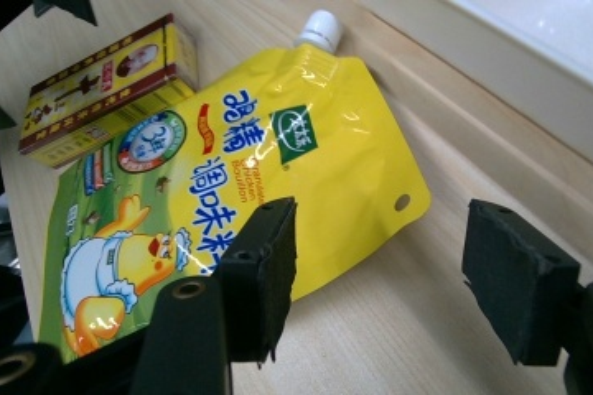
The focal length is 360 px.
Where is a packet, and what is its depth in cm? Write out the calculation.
Pixel: (285, 132)
Edges: (42, 318), (387, 110)
Apparent size = √((387 − 42)² + (318 − 110)²) = 403 px
Physical size ≈ 19.8 cm
Distance = focal length × physical size ÷ apparent size = 360 × 19.8 ÷ 403 = 17.7 cm
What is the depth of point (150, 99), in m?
0.215
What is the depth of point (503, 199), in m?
0.144
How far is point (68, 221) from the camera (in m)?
0.191
